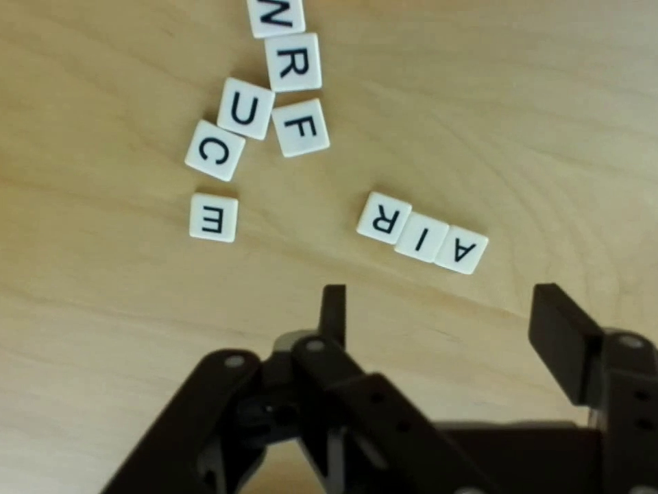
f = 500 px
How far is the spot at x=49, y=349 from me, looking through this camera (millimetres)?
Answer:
238
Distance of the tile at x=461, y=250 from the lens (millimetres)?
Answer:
216
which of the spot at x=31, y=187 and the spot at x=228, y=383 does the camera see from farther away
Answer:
spot at x=31, y=187
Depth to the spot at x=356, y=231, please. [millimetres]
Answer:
215
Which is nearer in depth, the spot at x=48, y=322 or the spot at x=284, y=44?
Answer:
spot at x=284, y=44
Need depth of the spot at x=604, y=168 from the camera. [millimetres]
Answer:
204
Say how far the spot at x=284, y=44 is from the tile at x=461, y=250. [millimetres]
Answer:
110
